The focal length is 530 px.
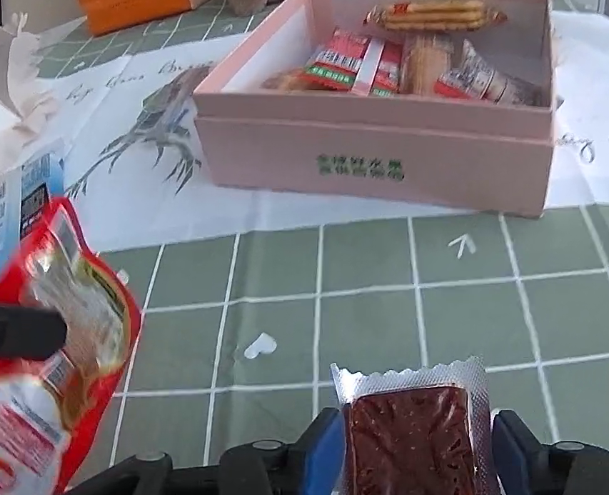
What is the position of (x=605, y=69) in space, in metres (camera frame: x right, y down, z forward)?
(0.231, -0.149, 0.361)

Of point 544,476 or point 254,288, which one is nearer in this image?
point 544,476

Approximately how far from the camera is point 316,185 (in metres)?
0.303

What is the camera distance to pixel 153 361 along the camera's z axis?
0.823ft

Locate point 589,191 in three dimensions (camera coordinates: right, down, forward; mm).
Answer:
(160, -35, 271)

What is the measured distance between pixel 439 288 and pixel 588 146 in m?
0.152

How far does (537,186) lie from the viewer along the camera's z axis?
0.250 meters

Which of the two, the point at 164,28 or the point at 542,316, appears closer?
the point at 542,316

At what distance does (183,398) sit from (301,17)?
30.1cm

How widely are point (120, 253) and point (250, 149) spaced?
100mm

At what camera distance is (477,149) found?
248mm

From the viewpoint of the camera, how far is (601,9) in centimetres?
122.4

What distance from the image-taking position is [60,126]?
45.6cm

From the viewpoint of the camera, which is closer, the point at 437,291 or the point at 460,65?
the point at 437,291

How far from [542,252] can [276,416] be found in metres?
0.151

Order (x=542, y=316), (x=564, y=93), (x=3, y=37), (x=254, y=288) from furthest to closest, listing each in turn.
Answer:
(x=3, y=37) → (x=564, y=93) → (x=254, y=288) → (x=542, y=316)

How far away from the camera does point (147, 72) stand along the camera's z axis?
1.606 feet

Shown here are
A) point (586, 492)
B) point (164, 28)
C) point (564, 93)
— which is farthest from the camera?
point (164, 28)

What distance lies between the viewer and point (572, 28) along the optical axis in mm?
419

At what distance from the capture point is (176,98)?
42.8 cm

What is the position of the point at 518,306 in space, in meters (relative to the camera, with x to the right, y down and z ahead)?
(0.098, 0.026, 0.229)

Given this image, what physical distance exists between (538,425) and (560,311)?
0.195 feet

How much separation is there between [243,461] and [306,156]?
22.1cm
